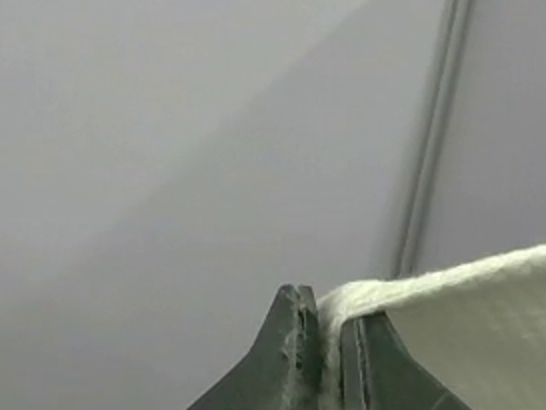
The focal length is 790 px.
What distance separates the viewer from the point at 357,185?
1103 millimetres

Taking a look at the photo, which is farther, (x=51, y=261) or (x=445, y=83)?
(x=445, y=83)

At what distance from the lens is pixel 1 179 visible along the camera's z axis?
798 millimetres

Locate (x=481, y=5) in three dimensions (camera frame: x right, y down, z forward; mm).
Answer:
(294, -283, 1088)

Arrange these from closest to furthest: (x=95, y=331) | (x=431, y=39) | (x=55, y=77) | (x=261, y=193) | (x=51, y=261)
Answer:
(x=55, y=77) → (x=51, y=261) → (x=95, y=331) → (x=261, y=193) → (x=431, y=39)

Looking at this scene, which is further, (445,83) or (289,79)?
(445,83)

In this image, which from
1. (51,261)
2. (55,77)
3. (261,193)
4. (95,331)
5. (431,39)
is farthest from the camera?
(431,39)

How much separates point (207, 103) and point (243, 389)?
2.745 ft

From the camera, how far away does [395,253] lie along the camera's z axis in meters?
1.202

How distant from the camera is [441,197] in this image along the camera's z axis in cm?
115.6

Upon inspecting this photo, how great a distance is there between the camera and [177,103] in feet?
2.924

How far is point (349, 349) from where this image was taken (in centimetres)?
10.9

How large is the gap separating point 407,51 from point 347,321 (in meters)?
1.009

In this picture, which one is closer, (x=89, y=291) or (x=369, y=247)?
(x=89, y=291)

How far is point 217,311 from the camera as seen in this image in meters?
1.017

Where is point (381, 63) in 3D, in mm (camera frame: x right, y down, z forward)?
(148, -193, 1063)

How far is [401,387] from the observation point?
0.091 metres

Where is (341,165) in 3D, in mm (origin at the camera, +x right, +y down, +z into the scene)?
(95, -55, 1076)

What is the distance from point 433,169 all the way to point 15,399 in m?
0.647

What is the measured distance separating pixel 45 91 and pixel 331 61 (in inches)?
14.65

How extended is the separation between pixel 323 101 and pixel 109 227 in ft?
1.055

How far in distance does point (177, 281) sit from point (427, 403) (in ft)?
2.925

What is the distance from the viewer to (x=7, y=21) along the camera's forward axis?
75.8 centimetres
